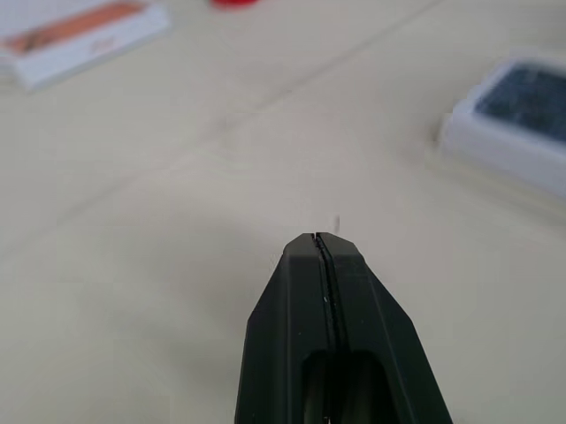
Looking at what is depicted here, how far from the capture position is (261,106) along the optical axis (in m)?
0.29

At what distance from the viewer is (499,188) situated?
0.696 ft

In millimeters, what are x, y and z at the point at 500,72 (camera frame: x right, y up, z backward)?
(163, 106, -259)

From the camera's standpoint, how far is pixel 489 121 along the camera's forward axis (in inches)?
8.76

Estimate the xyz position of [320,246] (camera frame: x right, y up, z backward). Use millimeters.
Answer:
(9, -8, -82)

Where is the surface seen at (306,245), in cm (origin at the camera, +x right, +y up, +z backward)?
(0.6, -0.8, -8.4)

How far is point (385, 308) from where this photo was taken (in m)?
0.07

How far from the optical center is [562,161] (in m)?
0.20

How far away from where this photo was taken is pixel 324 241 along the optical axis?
0.09 meters

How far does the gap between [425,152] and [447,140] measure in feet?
0.06

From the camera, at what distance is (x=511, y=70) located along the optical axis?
260 mm

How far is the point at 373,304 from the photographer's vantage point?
65 mm

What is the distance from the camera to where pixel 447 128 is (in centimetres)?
23.1
